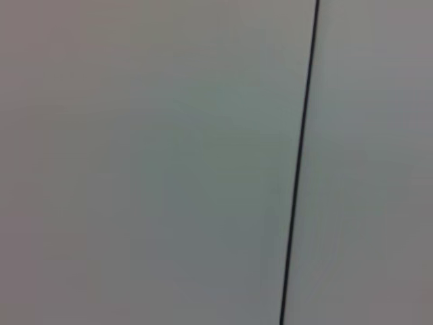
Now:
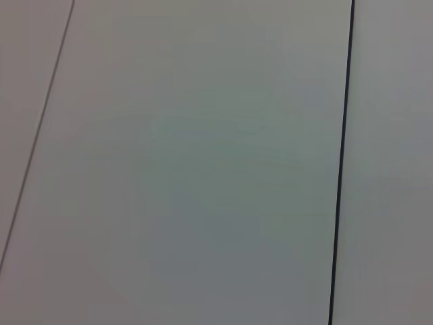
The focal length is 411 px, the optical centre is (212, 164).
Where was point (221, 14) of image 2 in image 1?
out of view
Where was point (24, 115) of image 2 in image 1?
out of view
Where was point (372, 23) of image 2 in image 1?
out of view
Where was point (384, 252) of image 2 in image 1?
[351, 236]
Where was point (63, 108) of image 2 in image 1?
out of view
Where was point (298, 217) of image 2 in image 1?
[250, 191]
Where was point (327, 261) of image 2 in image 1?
[283, 246]
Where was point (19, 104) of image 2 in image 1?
out of view
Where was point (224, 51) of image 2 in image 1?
out of view
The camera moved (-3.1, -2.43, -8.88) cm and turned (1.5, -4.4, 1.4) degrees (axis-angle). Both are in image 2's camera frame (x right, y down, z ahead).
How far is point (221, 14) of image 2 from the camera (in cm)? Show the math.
Match in image 1: out of view, so can't triangulate
Depth: about 53.0 cm
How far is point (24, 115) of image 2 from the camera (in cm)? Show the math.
Match in image 1: out of view, so can't triangulate
Depth: about 52.2 cm
